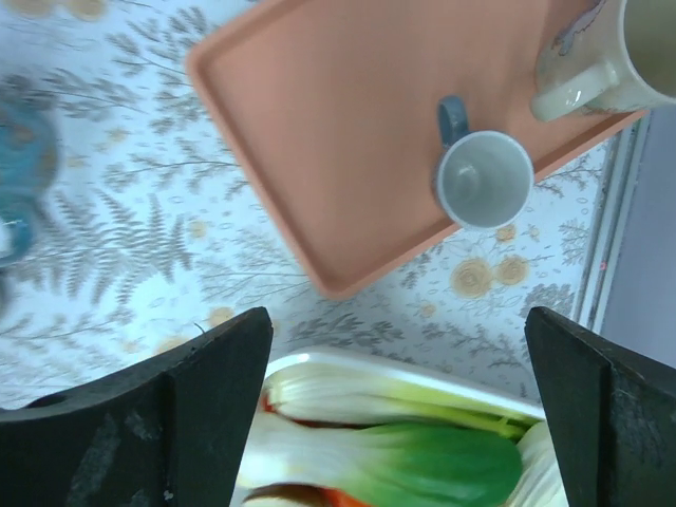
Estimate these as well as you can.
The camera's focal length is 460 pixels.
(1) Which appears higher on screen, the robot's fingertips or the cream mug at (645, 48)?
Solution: the cream mug at (645, 48)
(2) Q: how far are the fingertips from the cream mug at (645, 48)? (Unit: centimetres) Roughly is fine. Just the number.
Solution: 32
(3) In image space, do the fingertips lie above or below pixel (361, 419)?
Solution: above
